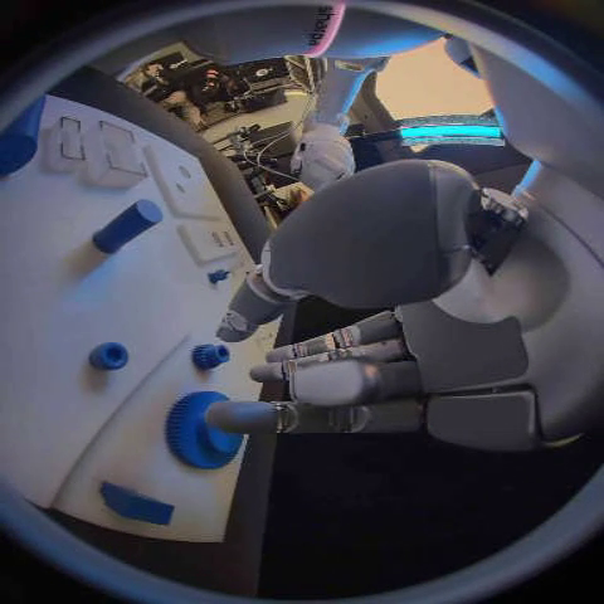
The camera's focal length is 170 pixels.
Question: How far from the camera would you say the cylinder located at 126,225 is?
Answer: approx. 7.1 cm

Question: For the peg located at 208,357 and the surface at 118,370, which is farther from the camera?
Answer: the peg located at 208,357

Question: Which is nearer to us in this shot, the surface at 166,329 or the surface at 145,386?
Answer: the surface at 145,386

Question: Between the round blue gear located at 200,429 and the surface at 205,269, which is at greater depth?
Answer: the surface at 205,269

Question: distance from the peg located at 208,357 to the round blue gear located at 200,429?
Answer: approx. 5.8 cm

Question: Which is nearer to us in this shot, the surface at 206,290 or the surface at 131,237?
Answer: the surface at 131,237

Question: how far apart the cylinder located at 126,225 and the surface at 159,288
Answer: approx. 5.8 cm

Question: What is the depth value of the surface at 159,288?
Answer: approx. 11.7 cm

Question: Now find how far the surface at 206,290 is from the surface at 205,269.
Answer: approx. 2.8 cm

